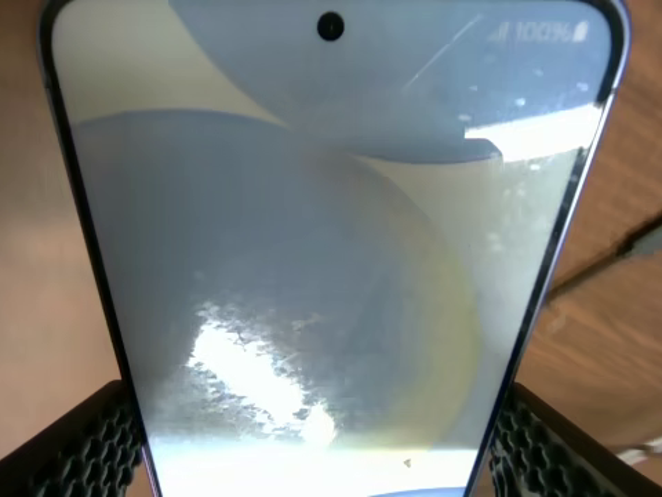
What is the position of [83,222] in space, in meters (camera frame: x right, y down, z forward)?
(-0.038, -0.004, 0.066)

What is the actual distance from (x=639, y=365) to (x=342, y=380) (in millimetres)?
343

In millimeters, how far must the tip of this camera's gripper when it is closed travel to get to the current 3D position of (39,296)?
121

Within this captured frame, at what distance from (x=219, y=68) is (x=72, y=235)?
11.7 cm

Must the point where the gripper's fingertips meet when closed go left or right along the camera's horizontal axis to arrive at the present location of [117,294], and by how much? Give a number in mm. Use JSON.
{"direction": "left", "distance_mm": 28}

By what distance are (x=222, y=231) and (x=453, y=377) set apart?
1.97 inches

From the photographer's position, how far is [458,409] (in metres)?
0.088

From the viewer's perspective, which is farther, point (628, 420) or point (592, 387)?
point (628, 420)

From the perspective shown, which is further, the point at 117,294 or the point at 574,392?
the point at 574,392

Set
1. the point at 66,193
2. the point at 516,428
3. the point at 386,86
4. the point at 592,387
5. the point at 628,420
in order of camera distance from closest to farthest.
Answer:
the point at 386,86 < the point at 516,428 < the point at 66,193 < the point at 592,387 < the point at 628,420

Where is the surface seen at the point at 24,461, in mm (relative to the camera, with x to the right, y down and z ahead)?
(-42, 29, 57)

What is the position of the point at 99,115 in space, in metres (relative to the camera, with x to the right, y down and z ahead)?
(-0.031, -0.018, 0.058)

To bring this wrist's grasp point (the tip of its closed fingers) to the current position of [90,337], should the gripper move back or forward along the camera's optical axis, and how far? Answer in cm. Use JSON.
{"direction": "forward", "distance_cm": 8.7}

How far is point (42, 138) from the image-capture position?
120mm

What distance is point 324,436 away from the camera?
0.296 feet

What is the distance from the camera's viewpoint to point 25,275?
0.151 m

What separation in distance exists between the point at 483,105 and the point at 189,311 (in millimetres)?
54

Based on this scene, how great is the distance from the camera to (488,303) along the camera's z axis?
7.6 cm

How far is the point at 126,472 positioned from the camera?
0.085 metres

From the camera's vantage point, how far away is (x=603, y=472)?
0.216 feet

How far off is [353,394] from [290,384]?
1.2 centimetres

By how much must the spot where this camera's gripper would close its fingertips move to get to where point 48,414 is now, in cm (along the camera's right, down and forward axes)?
(-13.4, 5.0, 11.9)

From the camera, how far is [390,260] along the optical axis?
71mm

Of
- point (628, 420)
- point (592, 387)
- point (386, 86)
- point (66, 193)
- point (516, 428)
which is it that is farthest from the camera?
point (628, 420)

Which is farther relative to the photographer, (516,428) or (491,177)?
(516,428)

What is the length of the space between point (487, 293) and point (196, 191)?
0.049m

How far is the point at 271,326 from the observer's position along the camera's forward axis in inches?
2.99
